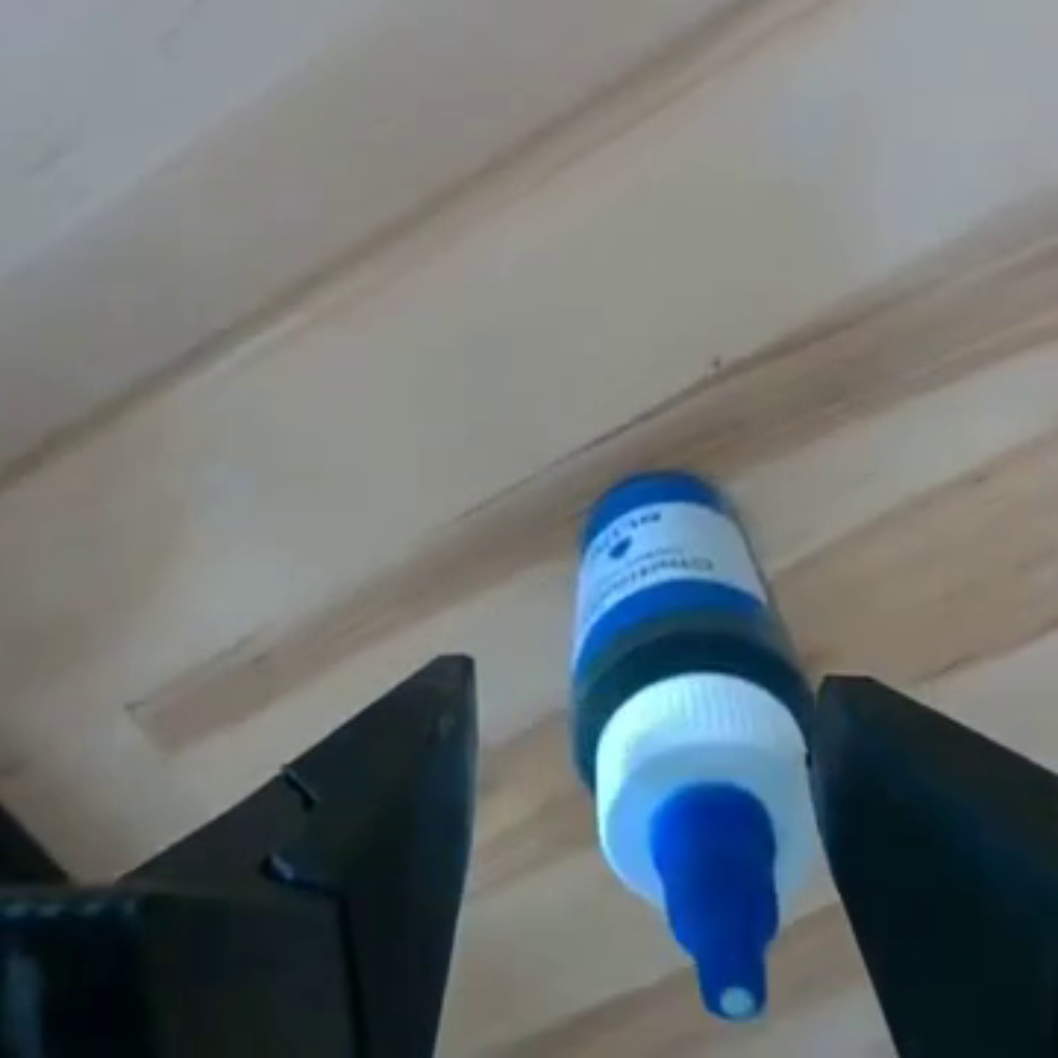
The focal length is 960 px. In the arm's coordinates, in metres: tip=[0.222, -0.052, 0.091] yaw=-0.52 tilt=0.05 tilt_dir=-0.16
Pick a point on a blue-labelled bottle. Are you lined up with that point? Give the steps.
Blue-labelled bottle: pixel (692, 700)
Where the gripper would land: (624, 593)
Offset right in the picture ~ 0.006 m
Offset up in the picture ~ -0.006 m
Picture right, in the arm's axes = (cos(yaw), sin(yaw)) = (cos(-0.52), sin(-0.52)) = (0.868, -0.497)
Picture up, in the arm's axes = (-sin(yaw), cos(yaw)) = (0.497, 0.868)
Move = offset right * picture right + offset up * picture up = 0.006 * (0.868, -0.497) + (-0.006) * (0.497, 0.868) = (0.002, -0.008) m
Target = tip + move = (0.222, -0.052) + (0.002, -0.008) = (0.224, -0.060) m
Length of the move = sqrt(0.002**2 + (-0.008)**2) = 0.008 m
Lined up (within 0.02 m)? 0.008 < 0.02, so yes
